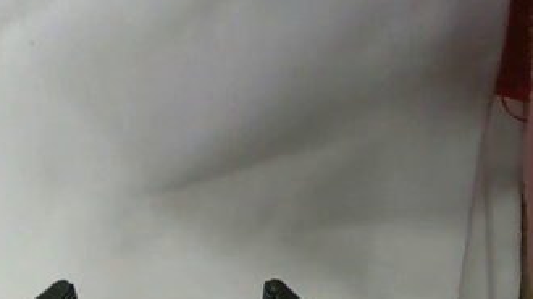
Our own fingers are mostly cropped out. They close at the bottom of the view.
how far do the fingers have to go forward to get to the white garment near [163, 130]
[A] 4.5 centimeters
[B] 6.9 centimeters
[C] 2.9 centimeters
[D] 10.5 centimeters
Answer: A
